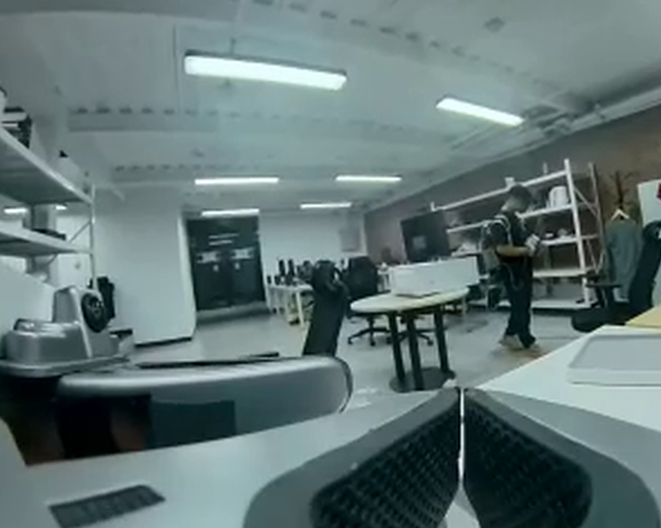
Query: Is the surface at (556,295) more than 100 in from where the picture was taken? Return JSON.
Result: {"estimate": true}
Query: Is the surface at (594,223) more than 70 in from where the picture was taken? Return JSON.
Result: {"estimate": true}
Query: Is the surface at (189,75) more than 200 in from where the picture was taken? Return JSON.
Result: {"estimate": false}
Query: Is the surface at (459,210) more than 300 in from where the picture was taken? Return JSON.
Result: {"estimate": false}
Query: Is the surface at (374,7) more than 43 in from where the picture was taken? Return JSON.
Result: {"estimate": true}
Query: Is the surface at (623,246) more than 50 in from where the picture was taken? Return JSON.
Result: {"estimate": true}
